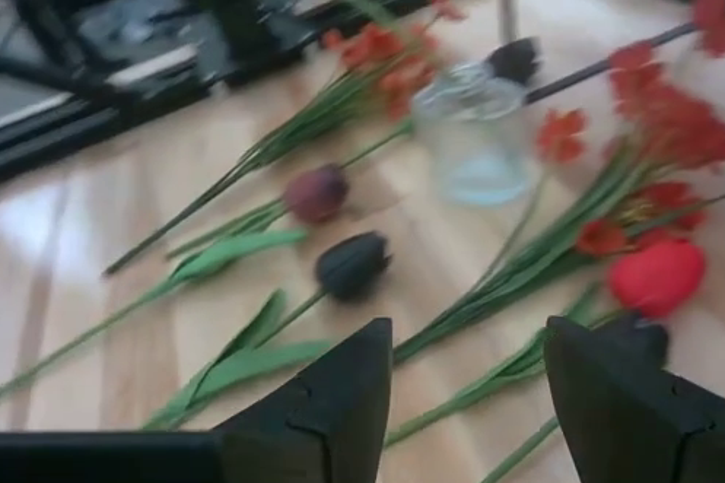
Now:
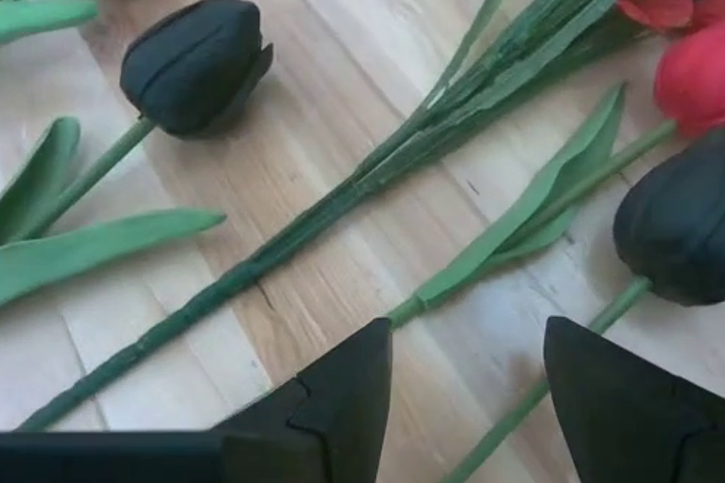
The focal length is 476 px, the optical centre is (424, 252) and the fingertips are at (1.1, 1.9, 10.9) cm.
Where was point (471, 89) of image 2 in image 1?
[499, 283]
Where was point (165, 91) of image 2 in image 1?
[336, 277]
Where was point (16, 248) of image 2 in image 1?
[248, 353]
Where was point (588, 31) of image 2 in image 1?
[563, 256]
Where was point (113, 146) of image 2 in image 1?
[302, 304]
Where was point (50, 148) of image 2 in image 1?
[271, 303]
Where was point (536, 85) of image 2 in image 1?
[537, 283]
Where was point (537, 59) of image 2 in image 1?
[534, 268]
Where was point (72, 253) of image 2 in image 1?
[271, 359]
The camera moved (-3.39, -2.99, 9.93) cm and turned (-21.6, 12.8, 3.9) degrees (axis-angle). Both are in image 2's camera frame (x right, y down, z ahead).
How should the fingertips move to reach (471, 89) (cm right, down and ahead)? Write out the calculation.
Match in image 1: (499, 283)
Lens distortion: small
Corrected for the turn = (499, 283) rotated by (21.6, -12.8, -3.9) degrees = (387, 97)
Parallax in x = 387 - 471 = -84 px
Pixels from centre = 387 - 424 = -37 px
Depth = (focal length × move right - pixels from centre × move ahead) / parallax = (476 × (-3.39) - (-37) × 9.93) / (-84) = (-1613.64 - (-367.41)) / (-84) = -1246.23 / (-84) = 14.8 cm
Right of the camera = (x - centre x) × depth / focal length = (471 - 424) × 14.8 / 476 = 1.5 cm
Down from the camera = (y - centre y) × depth / focal length = (89 - 252) × 14.8 / 476 = -5.1 cm
From the fingertips = (right, down, depth) - fingertips = (1.5, -5.1, 14.8) - (1.1, 1.9, 10.9) = (0.4, -7.0, 3.9) cm
Between the fingers? no
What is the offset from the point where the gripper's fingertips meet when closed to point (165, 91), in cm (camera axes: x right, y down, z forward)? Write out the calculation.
Match in image 1: (336, 277)
Lens distortion: too large to triangulate
Depth ≈ 13.5 cm
Right of the camera = (x - centre x) × depth / focal length = (165 - 424) × 13.5 / 476 = -7.3 cm
Down from the camera = (y - centre y) × depth / focal length = (91 - 252) × 13.5 / 476 = -4.6 cm
From the fingertips = (right, down, depth) - fingertips = (-7.3, -4.6, 13.5) - (1.1, 1.9, 10.9) = (-8.4, -6.5, 2.6) cm
Between the fingers? no
